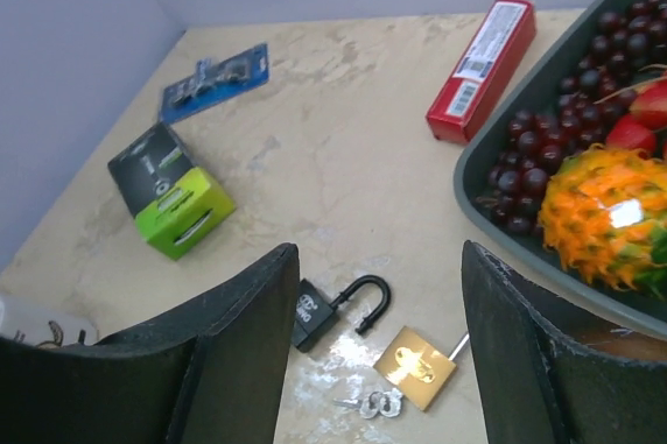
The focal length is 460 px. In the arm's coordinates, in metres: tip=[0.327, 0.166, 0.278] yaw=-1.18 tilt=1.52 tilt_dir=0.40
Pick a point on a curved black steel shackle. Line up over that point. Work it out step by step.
Curved black steel shackle: pixel (364, 280)
Where the gripper would land: (498, 415)
Offset right in the image ≈ -0.105 m
Offset up in the image ≈ 0.125 m
Image right, in the arm's axes = (cos(yaw), sin(yaw)) = (cos(-1.18), sin(-1.18)) = (0.381, -0.925)
Image up, in the arm's axes = (-sin(yaw), cos(yaw)) = (0.925, 0.381)
Move = offset right · image right + offset up · image up = -0.105 · (0.381, -0.925) + 0.125 · (0.925, 0.381) = (0.076, 0.145) m
Target = tip + move = (0.327, 0.166) + (0.076, 0.145) = (0.403, 0.311) m
Length of the move = √(0.076² + 0.145²) = 0.164 m
Lined up before moving (within 0.02 m)? 0.164 ≥ 0.02, so no
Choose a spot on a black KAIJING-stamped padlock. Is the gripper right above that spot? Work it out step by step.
Black KAIJING-stamped padlock: pixel (317, 317)
Where the gripper would land: (498, 415)
Offset right in the image ≈ -0.145 m
Offset up in the image ≈ 0.088 m
Image right, in the arm's axes = (cos(yaw), sin(yaw)) = (cos(-1.18), sin(-1.18)) = (0.381, -0.925)
Image up, in the arm's axes = (-sin(yaw), cos(yaw)) = (0.925, 0.381)
Move = offset right · image right + offset up · image up = -0.145 · (0.381, -0.925) + 0.088 · (0.925, 0.381) = (0.026, 0.168) m
Target = tip + move = (0.327, 0.166) + (0.026, 0.168) = (0.353, 0.334) m
Length of the move = √(0.026² + 0.168²) = 0.170 m
Lined up (within 0.02 m)? 0.170 ≥ 0.02, so no
